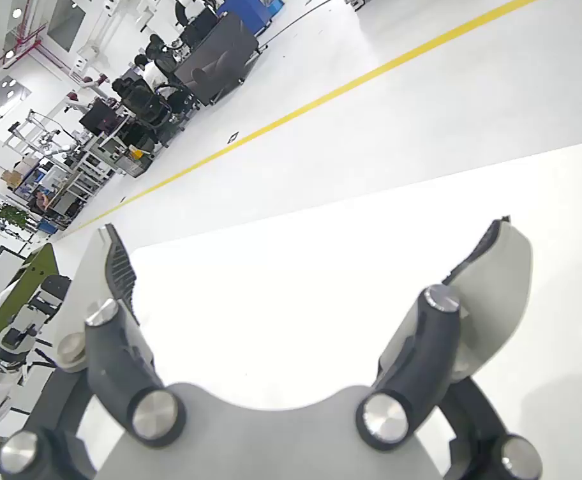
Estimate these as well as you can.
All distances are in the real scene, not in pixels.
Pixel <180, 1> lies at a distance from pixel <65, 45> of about 5.14 meters.
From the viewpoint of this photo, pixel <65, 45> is 5.77 meters away.
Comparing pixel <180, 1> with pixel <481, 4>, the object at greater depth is pixel <180, 1>.
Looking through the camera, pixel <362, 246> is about 0.34 meters away.
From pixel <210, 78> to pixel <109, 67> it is 4.30 meters.
